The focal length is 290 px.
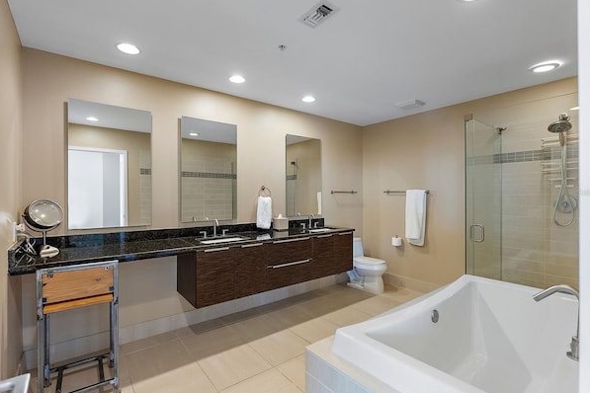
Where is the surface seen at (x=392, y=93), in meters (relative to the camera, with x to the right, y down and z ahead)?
(1.09, -1.15, 3.20)

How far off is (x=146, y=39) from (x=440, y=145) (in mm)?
3420

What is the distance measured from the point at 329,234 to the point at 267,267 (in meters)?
0.91

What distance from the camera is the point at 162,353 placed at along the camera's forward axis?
2.42m

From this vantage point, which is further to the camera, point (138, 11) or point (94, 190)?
point (94, 190)

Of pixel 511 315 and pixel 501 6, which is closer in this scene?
pixel 501 6

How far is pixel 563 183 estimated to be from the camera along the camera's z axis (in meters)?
2.32

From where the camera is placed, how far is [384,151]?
4358mm

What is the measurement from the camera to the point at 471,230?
2.89 meters

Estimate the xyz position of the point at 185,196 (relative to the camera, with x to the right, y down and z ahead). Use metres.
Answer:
(-1.10, 0.00, 2.90)

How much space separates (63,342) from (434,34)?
365 centimetres

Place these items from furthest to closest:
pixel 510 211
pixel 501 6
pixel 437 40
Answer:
pixel 510 211 > pixel 437 40 > pixel 501 6

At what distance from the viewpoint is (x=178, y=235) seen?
286 centimetres

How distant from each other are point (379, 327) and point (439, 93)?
2711 mm

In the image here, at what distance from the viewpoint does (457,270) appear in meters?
3.58

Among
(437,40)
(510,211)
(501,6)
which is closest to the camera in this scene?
(501,6)

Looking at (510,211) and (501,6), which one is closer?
(501,6)

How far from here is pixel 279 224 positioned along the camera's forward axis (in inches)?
138

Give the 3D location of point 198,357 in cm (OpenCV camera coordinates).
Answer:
(-79, 131, 237)

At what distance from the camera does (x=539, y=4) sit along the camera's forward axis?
67.3 inches

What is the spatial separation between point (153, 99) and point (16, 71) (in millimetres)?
965

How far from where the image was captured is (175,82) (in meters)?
2.86

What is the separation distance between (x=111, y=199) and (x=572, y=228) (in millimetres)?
3802
